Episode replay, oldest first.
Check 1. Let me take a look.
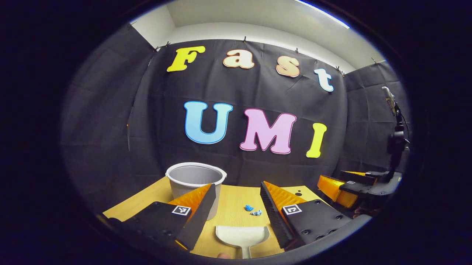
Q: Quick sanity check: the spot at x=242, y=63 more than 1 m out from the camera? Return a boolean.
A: False
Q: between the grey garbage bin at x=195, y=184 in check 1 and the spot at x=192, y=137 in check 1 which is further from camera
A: spot at x=192, y=137 in check 1
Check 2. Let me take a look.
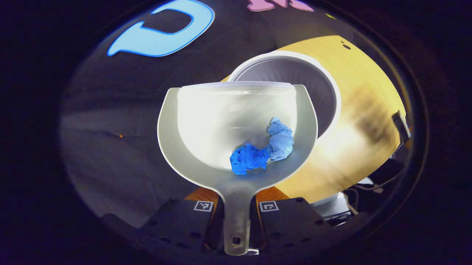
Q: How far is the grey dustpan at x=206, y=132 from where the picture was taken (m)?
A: 0.151
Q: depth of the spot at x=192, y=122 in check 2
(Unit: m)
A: 0.151
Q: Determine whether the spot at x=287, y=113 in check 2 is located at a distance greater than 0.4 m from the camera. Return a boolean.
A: False
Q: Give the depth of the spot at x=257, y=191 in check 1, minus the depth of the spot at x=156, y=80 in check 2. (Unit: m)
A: 0.539
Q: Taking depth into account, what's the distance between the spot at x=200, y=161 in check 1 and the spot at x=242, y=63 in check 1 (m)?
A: 0.808
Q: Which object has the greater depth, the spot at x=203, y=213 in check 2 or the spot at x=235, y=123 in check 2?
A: spot at x=235, y=123 in check 2
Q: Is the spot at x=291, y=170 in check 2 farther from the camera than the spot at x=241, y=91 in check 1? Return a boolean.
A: False
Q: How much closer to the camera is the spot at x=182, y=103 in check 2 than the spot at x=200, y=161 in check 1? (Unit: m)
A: 0.578
